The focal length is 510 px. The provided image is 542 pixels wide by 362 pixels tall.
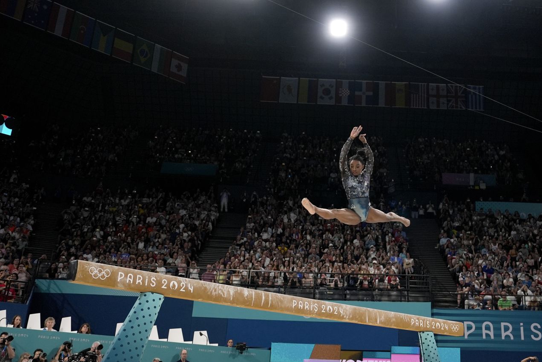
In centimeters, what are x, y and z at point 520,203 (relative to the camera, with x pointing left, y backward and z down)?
(-1129, -2261, 102)

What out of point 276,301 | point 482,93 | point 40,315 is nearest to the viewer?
point 276,301

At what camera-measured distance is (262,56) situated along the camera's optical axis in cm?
2797

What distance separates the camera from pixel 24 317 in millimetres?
15443

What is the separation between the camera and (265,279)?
16.5 m

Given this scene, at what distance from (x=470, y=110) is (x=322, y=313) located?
23416 millimetres

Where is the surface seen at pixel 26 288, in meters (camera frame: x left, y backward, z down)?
(7.49, -15.71, 3.29)

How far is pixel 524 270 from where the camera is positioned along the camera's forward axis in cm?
1688

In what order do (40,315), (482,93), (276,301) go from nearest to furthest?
(276,301)
(40,315)
(482,93)

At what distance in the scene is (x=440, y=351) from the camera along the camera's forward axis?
1523 cm

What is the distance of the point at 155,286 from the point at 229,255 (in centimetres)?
1375

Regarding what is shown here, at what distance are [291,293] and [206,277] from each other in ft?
9.51

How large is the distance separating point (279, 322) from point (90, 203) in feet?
35.9

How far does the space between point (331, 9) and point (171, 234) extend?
12.2 meters

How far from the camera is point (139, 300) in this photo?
188 inches

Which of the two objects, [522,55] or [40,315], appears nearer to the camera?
[40,315]

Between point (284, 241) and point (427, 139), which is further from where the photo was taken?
point (427, 139)

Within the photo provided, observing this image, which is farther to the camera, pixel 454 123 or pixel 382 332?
pixel 454 123

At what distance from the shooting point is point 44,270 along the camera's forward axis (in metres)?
17.2

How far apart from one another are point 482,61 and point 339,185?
10.4 m

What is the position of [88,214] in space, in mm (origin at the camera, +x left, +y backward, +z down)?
(7647, -21523, 1417)

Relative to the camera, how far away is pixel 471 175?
24990 mm

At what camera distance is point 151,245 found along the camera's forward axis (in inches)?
761
